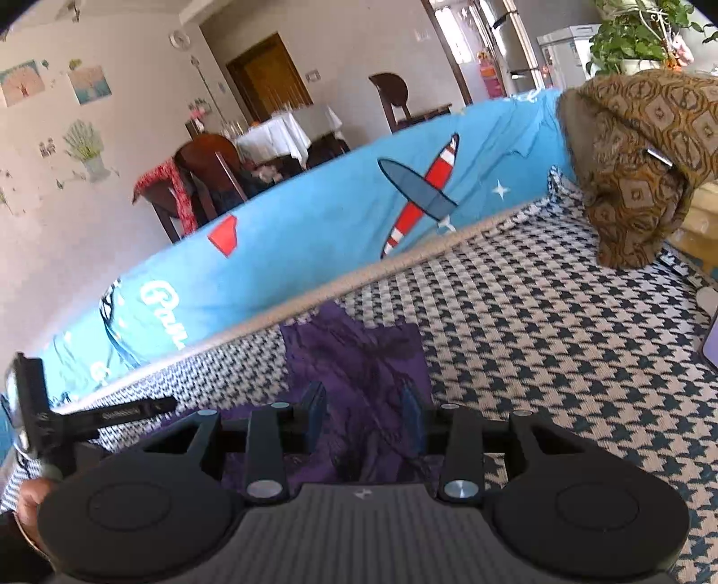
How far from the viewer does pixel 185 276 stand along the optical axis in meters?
0.51

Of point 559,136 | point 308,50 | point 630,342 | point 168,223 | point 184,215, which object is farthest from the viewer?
point 308,50

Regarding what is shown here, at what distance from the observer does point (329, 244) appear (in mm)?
483

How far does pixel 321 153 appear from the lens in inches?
82.79

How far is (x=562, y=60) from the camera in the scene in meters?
0.99

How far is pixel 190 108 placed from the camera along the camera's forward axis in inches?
84.89

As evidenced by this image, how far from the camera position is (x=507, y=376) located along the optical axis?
0.26 meters

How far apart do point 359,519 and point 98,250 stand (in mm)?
2037

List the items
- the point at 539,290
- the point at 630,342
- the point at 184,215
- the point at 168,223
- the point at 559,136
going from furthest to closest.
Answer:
the point at 168,223 → the point at 184,215 → the point at 559,136 → the point at 539,290 → the point at 630,342

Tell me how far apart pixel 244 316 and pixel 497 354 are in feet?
1.31

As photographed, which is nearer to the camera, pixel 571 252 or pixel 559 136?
pixel 571 252

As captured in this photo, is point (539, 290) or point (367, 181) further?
point (367, 181)

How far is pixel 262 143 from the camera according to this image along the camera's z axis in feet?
5.59

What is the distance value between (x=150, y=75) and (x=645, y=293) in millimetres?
3056

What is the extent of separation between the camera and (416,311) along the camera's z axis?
374 mm

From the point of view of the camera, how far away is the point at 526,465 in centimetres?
6.0

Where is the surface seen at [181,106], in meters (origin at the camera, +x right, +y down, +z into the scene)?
(-1.472, -1.680, 2.056)

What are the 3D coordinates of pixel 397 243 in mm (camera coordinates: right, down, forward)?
(52, -99, 476)

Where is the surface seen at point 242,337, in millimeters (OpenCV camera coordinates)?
(-188, 39, 505)

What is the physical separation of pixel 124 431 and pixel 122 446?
0.04 meters

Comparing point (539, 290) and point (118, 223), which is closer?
point (539, 290)

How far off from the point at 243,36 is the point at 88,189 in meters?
3.21

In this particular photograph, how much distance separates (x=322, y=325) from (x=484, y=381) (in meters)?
0.20
